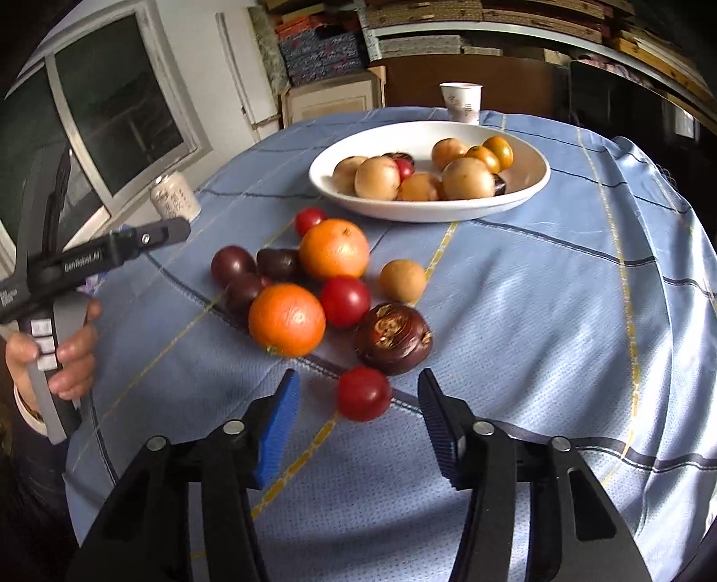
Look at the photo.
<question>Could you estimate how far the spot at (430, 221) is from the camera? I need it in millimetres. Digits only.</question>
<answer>204</answer>
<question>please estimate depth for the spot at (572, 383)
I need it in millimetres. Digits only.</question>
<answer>117</answer>
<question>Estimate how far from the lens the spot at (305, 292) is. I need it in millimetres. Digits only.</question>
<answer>154</answer>
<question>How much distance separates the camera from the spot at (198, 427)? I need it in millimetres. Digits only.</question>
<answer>143</answer>
